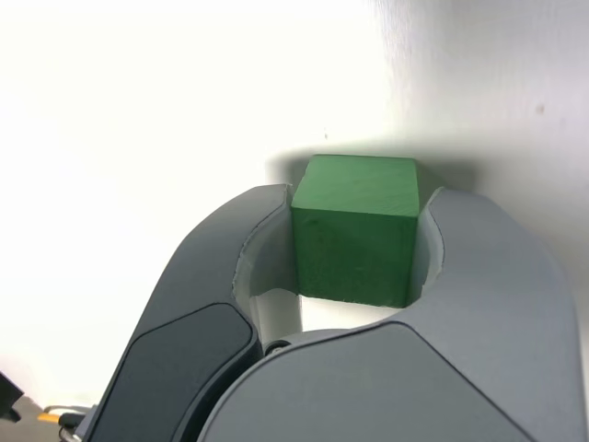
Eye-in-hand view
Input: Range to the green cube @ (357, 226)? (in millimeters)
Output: approx. 105 mm
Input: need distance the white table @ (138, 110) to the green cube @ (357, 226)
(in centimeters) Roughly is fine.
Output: approx. 11 cm
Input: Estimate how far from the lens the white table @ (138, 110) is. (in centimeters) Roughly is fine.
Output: approx. 16 cm
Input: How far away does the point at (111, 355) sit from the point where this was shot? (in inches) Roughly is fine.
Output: approx. 12 in
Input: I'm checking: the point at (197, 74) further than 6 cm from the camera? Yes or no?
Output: yes
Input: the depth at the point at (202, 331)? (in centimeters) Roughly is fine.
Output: approx. 7 cm
